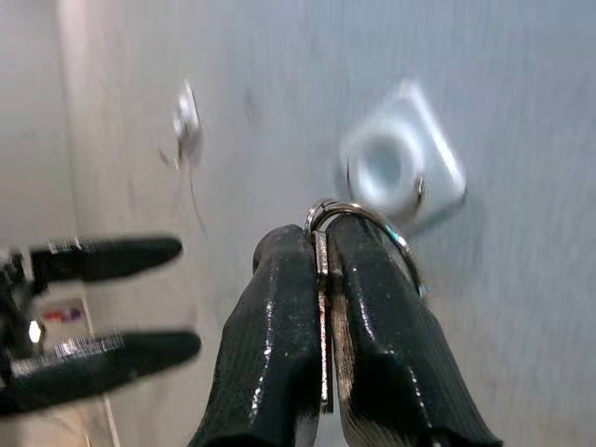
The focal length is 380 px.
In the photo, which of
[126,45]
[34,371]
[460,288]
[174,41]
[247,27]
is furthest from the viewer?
[126,45]

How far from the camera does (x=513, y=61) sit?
0.306ft

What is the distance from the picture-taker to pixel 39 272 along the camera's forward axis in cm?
21.2

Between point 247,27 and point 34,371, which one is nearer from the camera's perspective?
point 34,371

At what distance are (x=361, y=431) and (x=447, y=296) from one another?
0.063 m

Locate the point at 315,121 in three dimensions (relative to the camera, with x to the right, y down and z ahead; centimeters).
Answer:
(0.7, -4.0, 15.9)

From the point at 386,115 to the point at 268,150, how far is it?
83 millimetres

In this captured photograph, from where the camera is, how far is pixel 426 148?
4.44 inches

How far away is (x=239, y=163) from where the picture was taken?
8.81 inches

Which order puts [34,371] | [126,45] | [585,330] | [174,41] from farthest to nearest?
[126,45]
[174,41]
[34,371]
[585,330]

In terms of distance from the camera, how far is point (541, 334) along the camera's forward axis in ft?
0.311

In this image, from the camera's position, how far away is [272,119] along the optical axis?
0.619 feet

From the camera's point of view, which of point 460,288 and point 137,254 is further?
point 137,254

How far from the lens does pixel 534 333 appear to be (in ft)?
0.316

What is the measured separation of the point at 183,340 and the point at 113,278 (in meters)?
0.083

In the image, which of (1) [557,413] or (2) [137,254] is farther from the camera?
(2) [137,254]

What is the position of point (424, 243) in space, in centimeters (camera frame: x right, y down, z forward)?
(4.0, 0.9, 12.0)

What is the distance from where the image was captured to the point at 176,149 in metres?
0.332

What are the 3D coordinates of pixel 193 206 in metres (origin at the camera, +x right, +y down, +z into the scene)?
(-0.086, -0.008, 0.305)

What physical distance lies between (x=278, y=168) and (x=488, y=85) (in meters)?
0.107

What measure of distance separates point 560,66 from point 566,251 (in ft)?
0.140

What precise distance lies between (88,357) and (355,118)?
0.142 meters

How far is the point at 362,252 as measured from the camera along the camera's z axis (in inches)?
3.02
